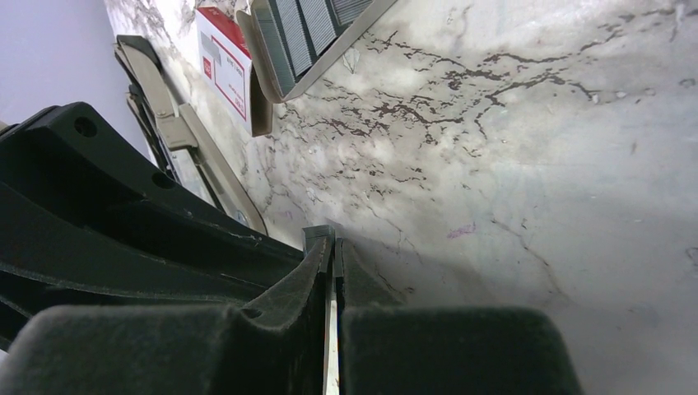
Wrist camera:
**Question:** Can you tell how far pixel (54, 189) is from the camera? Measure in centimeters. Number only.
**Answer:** 13.0

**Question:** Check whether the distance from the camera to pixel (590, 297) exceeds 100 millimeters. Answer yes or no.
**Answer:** no

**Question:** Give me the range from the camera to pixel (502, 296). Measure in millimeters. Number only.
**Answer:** 94

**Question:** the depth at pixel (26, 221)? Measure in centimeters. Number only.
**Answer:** 10.6

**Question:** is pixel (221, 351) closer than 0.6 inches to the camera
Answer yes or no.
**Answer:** no

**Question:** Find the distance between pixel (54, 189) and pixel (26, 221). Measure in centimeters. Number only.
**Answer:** 2.8

